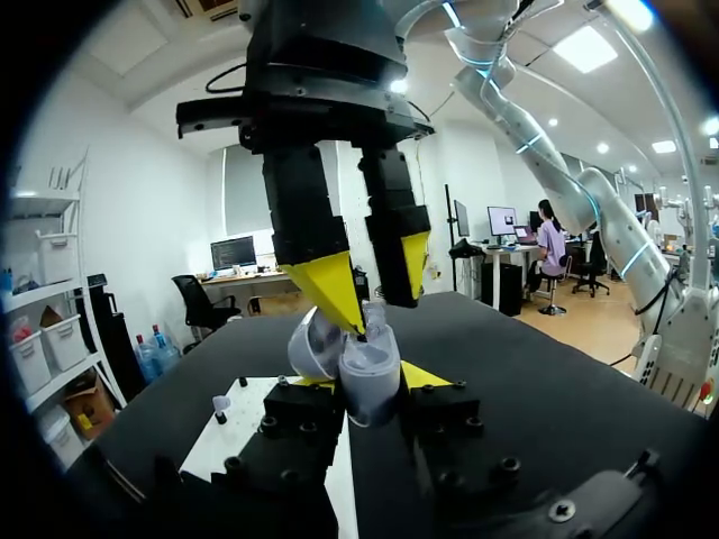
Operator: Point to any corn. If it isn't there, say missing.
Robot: missing
Operator: Next, the distance between the case near <370, 387> and the surface at <453, 191>. I need it in m. No need to be exact. If it isn't there, say missing.
Robot: It comes to 3.1 meters.
Operator: camera to the surface at <519, 378> distance pls
I need it in m. No need to be exact.
Robot: That's 0.2 meters.
